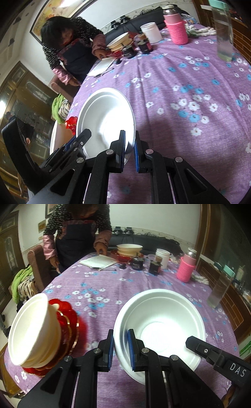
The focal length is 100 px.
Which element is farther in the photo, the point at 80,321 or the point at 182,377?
the point at 80,321

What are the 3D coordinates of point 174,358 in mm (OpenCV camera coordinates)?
(44, 43, 63)

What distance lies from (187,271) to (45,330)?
1.816 feet

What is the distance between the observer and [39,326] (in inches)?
3.70

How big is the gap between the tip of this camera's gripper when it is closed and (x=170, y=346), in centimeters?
8.7

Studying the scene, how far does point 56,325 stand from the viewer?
0.144 meters

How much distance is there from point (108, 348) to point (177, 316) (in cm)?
12.2

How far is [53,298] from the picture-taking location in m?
0.288

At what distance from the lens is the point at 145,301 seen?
0.138 meters

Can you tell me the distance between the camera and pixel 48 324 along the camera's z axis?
0.367 ft

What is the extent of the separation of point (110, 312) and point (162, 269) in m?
0.423

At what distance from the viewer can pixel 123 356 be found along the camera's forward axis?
0.095 metres

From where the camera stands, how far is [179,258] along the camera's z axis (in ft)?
3.300

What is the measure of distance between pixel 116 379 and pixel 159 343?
0.107m

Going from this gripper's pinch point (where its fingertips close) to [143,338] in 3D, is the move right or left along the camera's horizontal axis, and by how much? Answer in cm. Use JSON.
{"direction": "right", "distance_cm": 3.6}

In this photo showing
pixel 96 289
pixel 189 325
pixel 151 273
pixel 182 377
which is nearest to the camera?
pixel 182 377

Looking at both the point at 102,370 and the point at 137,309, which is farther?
the point at 137,309

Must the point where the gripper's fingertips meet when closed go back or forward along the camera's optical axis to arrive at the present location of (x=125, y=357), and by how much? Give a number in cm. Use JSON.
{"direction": "back", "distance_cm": 3.3}

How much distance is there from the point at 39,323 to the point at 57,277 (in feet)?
1.220

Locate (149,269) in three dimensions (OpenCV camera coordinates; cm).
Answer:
(14.4, -18.5, 44.7)

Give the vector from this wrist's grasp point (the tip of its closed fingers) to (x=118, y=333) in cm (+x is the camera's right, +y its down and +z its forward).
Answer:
(-0.2, -0.5, -2.3)

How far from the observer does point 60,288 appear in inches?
12.77

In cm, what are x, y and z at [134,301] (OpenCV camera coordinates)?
(1.8, -0.7, 12.9)

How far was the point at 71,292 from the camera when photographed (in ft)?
1.042

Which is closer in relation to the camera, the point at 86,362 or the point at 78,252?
the point at 86,362

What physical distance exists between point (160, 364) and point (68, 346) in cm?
16.7

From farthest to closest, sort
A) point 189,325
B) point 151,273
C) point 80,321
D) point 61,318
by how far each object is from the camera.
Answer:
point 151,273 > point 80,321 > point 61,318 > point 189,325
